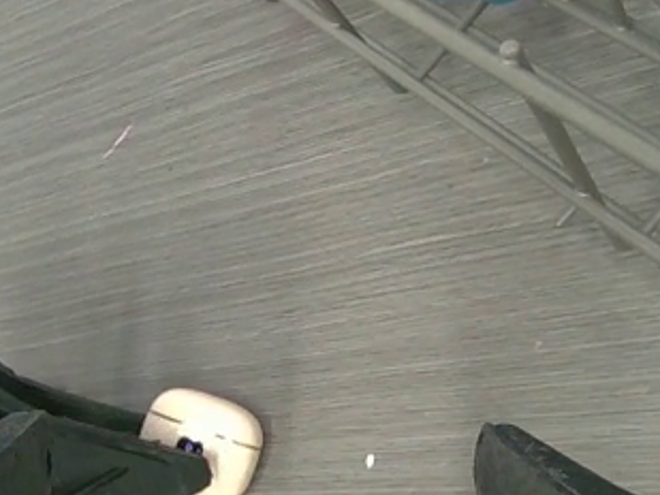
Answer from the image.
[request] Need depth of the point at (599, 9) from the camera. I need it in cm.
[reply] 35.1 cm
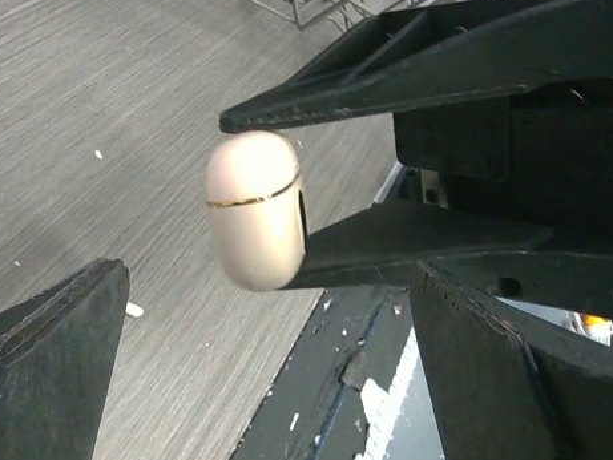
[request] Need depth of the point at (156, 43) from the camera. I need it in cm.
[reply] 35.1 cm
